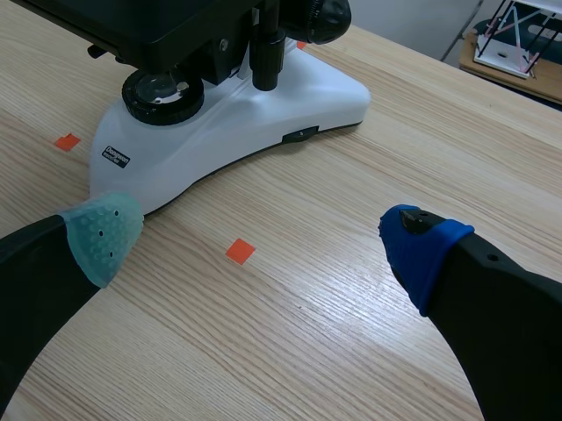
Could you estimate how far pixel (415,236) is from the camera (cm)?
Roughly 10.0cm.
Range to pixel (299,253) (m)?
0.310m from the camera.
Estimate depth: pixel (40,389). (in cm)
Estimated at 23.7cm.
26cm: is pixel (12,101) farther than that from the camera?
yes
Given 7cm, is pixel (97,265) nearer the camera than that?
no
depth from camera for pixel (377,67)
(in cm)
Roughly 46.0cm from the viewpoint.
